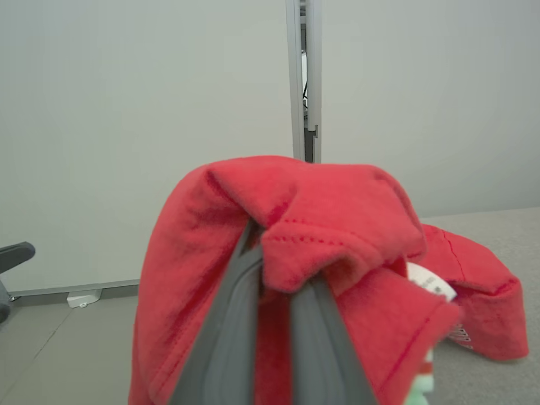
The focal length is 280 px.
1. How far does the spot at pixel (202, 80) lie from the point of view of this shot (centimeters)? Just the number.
66.2
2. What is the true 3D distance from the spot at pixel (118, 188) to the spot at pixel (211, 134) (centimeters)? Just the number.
30.1
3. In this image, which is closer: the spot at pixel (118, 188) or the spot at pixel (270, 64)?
spot at pixel (270, 64)
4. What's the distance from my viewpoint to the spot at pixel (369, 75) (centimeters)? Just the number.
67.2
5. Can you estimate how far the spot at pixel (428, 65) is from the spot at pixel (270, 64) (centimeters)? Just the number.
39.7
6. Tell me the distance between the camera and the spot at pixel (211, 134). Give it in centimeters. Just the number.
71.5
